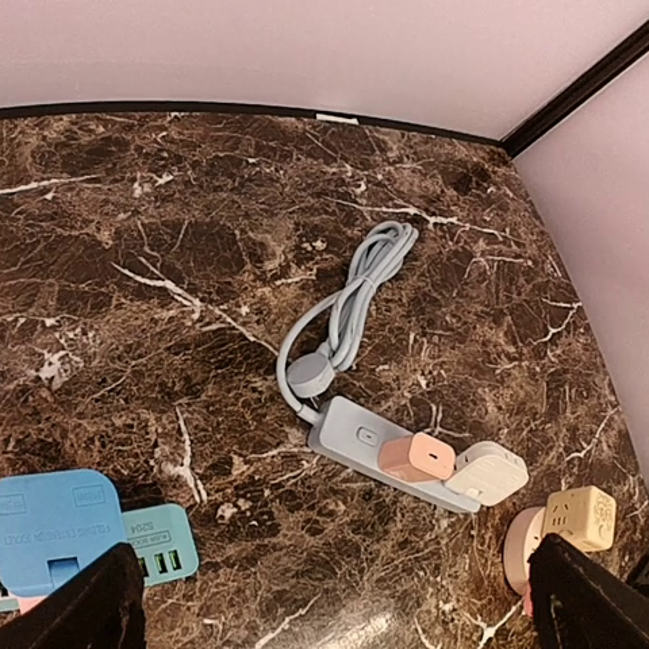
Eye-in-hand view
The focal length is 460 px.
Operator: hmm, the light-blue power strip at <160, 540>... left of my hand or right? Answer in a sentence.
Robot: To grasp the light-blue power strip at <160, 540>, the jaws have to slide left.
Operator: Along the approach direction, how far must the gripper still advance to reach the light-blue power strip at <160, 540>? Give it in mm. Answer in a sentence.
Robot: Counting only the direction the gripper points, the light-blue power strip at <160, 540> is ahead of the jaw tips by 115 mm.
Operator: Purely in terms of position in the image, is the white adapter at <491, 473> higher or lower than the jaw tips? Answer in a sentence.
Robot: In the image, the white adapter at <491, 473> appears higher than the jaw tips.
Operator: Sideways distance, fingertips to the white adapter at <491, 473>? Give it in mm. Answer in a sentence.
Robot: Measured left/right from the fingertips, the white adapter at <491, 473> sits 131 mm right.
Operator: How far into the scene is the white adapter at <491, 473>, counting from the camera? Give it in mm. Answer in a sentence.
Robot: From the viewpoint of this photo, the white adapter at <491, 473> is 355 mm away.
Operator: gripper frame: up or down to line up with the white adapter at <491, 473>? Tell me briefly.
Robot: It's down in the gripper's frame.
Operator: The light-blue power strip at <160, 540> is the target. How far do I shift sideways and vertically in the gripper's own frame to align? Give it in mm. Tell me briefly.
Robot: The gripper should go 107 mm left and 137 mm down.
